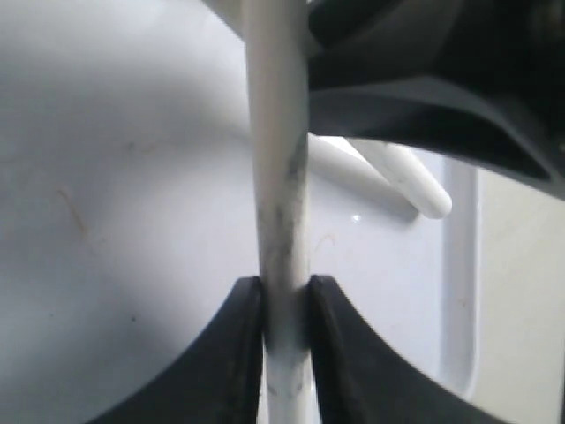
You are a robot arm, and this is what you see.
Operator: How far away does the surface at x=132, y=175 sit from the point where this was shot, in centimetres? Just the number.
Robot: 11.8
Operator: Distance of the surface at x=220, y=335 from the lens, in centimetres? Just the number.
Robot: 8.5
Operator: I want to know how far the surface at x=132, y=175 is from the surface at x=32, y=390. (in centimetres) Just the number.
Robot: 5.7
